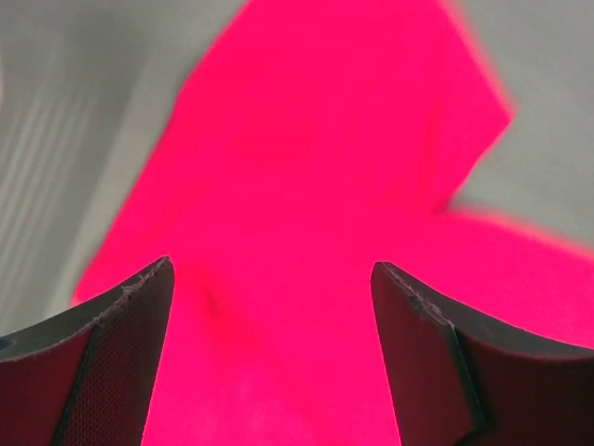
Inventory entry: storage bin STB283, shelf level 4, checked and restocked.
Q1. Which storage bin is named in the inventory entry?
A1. Storage bin STB283

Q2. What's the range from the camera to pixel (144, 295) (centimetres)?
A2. 11.5

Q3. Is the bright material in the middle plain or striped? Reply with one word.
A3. Plain

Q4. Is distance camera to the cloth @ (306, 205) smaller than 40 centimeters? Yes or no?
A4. Yes.

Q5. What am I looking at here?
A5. A robot's or hand-held gripper's two dark fingers are pointed at a vivid pink-red piece of cloth lying on a grey surface.

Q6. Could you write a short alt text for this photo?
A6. A blurry close-up of bright fabric on a grey surface, with two dark gripper fingers at the bottom.

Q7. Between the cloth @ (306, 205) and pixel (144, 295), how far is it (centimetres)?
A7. 18.5

